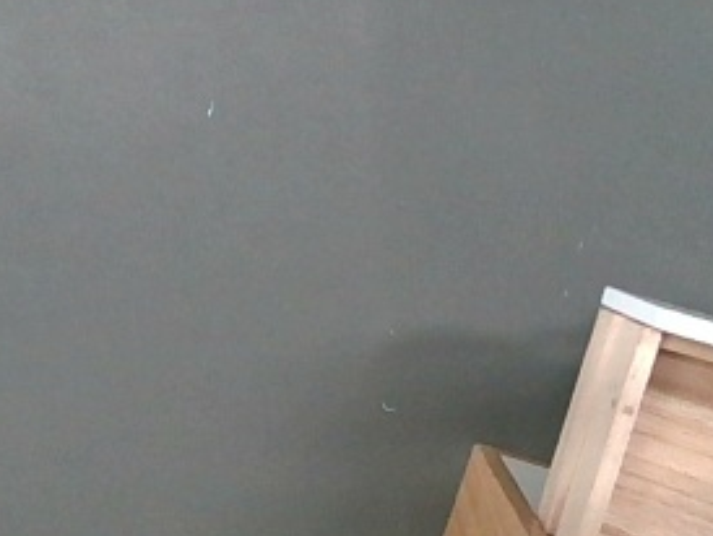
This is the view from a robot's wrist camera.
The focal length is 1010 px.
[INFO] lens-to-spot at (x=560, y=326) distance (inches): 24
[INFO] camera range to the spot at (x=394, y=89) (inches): 23
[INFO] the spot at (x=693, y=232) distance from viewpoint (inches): 24
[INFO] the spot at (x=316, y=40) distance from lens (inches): 23
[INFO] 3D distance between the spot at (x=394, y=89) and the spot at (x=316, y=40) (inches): 2
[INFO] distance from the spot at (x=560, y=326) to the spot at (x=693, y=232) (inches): 4
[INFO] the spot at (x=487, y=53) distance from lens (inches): 23
